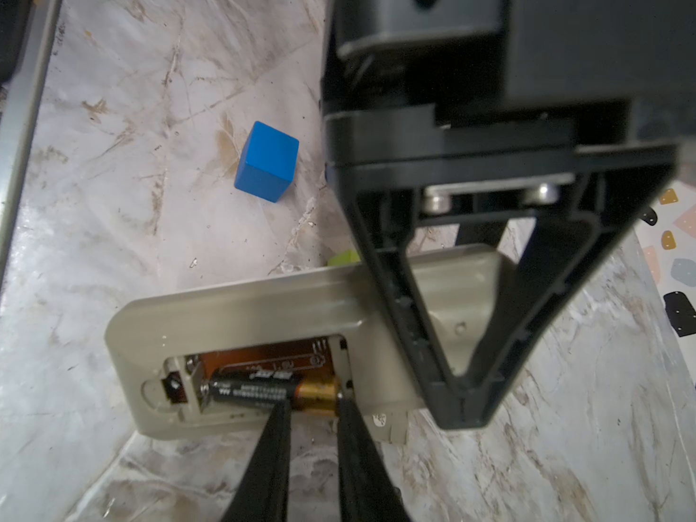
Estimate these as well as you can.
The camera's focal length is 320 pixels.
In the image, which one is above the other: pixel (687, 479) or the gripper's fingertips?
the gripper's fingertips

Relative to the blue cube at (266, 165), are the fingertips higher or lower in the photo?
lower

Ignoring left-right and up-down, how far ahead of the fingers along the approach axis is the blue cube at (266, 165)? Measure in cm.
12.2

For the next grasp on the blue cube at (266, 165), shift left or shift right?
left

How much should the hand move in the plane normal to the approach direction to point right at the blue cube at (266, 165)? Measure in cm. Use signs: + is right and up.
(-2.5, 3.7)

